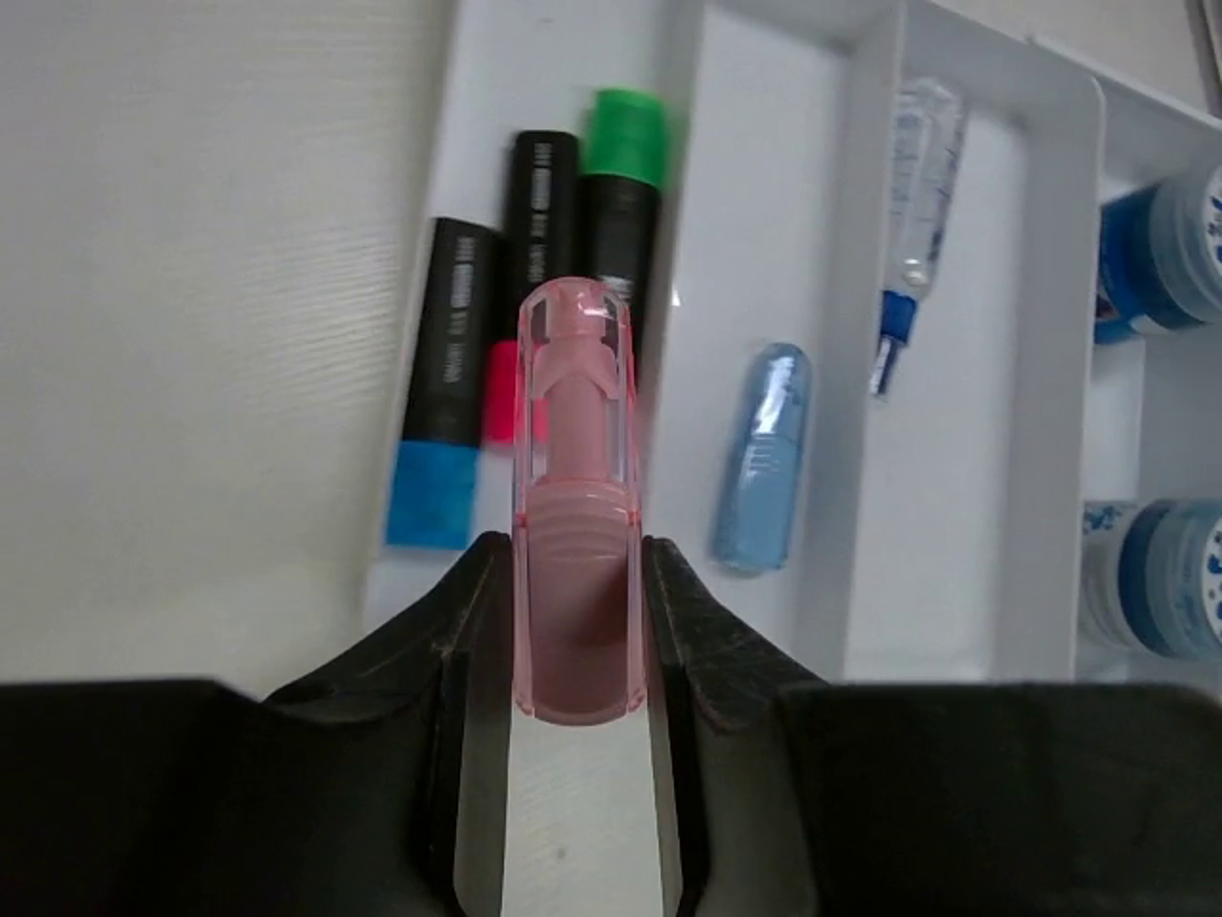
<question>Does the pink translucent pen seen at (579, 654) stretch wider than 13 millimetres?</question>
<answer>yes</answer>
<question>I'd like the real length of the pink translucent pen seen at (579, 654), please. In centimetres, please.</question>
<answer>8.7 centimetres.</answer>
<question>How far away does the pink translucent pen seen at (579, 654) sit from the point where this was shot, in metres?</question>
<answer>The pink translucent pen seen at (579, 654) sits about 0.142 metres away.</answer>
